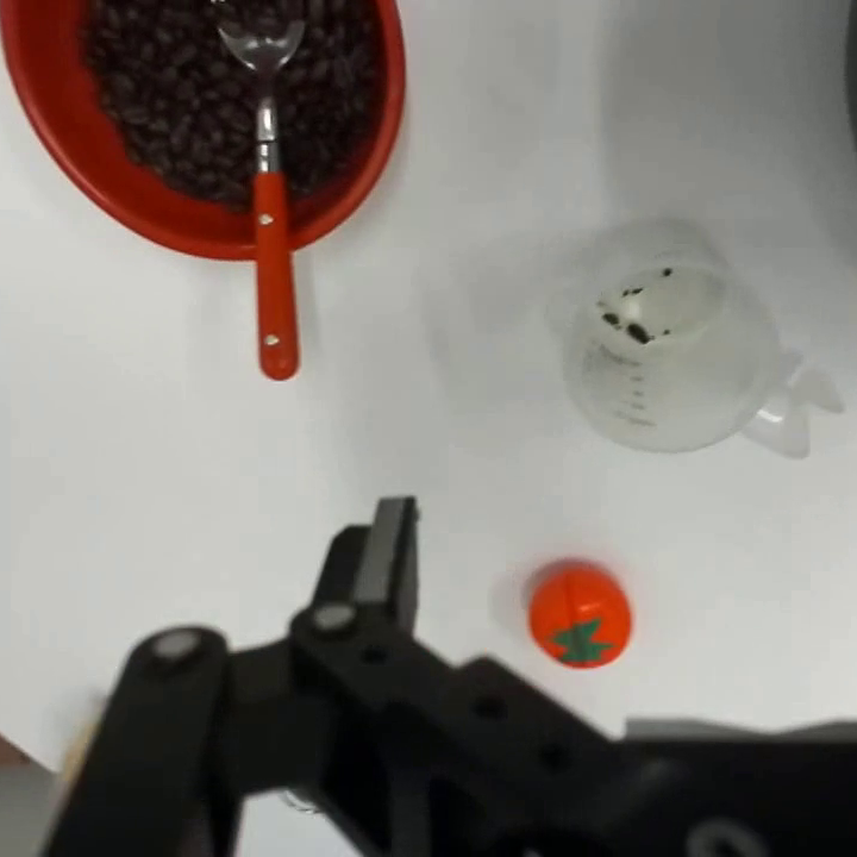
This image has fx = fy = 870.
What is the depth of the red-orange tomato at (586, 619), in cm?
49.7
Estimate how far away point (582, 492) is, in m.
0.49
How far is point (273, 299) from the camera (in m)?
0.36
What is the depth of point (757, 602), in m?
0.52
